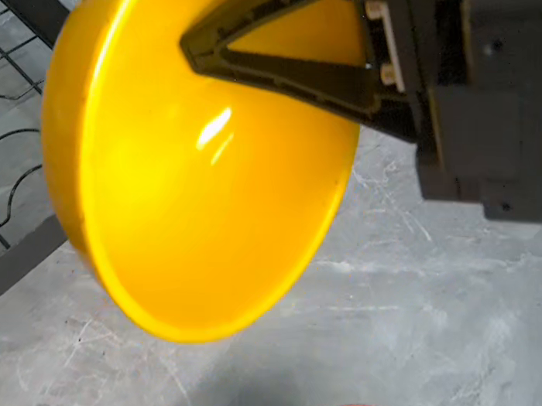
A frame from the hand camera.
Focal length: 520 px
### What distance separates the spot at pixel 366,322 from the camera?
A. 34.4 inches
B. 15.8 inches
B

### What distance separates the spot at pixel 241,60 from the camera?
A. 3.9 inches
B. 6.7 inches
B

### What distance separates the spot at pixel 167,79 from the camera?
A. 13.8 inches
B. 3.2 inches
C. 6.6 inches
C

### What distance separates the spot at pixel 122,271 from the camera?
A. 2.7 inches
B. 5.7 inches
B

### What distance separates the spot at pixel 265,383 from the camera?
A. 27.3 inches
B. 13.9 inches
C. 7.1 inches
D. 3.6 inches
B

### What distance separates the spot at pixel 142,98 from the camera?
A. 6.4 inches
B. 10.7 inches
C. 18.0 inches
A

